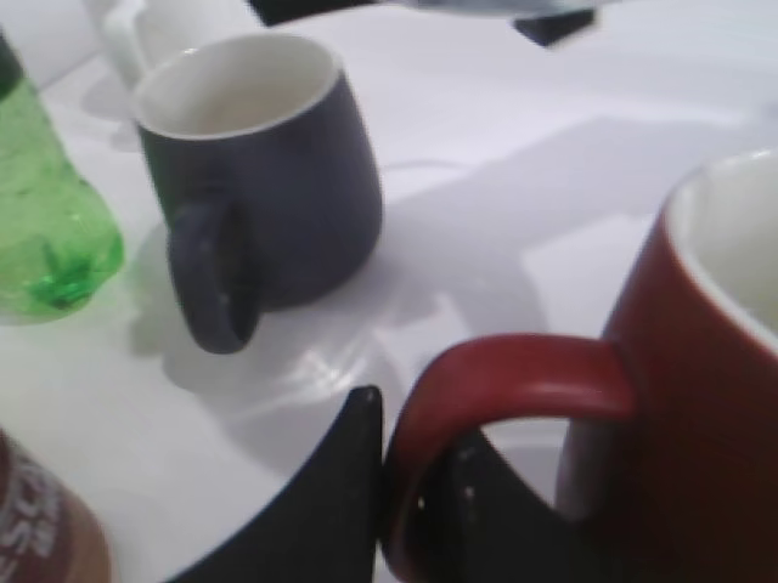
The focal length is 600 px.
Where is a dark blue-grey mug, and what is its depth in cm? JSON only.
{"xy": [261, 182], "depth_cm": 19.9}
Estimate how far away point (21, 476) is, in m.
0.137
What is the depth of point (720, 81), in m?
0.323
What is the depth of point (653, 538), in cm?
8.4
